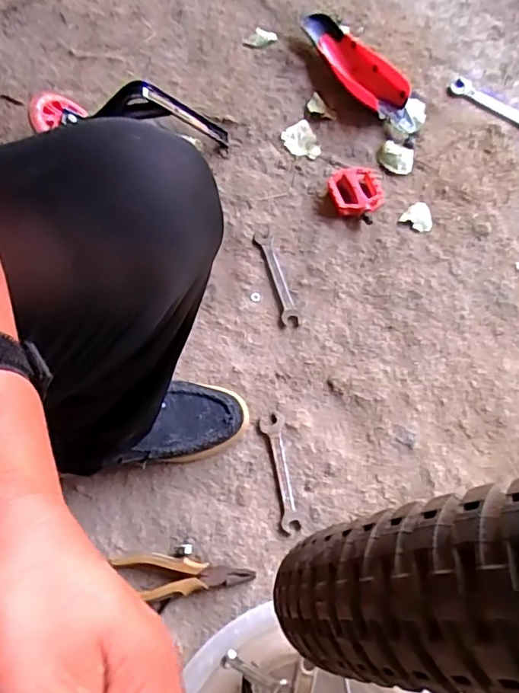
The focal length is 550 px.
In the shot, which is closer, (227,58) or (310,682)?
(310,682)

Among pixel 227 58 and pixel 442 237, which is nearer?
pixel 442 237

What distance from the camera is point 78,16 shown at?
1002mm

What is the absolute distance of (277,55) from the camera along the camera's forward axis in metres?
0.964

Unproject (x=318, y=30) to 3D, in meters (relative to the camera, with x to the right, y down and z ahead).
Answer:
(0.102, -0.547, 0.957)

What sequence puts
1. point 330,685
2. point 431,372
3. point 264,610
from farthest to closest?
point 431,372 > point 330,685 > point 264,610

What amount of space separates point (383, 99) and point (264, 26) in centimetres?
28.7

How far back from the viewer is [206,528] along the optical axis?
68.4 centimetres

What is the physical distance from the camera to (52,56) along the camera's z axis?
959 mm

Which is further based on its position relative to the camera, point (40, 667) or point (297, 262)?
point (297, 262)

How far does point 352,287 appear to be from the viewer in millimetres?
802

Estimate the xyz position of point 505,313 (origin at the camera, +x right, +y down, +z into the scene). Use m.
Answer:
(0.344, -0.046, 0.773)

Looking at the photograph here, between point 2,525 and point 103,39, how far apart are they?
102.9cm

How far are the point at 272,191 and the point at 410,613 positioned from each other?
0.775 m

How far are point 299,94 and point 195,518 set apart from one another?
0.701 meters

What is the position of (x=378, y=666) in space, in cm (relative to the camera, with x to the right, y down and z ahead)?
(3.7, 9.9, 17.1)

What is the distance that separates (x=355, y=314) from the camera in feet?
2.578

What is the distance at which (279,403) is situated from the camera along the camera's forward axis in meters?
0.744

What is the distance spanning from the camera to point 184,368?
75.7 cm

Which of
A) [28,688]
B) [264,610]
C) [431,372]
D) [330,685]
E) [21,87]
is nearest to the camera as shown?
[28,688]

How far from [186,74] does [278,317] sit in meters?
0.485

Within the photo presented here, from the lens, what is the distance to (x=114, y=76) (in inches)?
37.34

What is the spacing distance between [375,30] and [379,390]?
0.635 metres
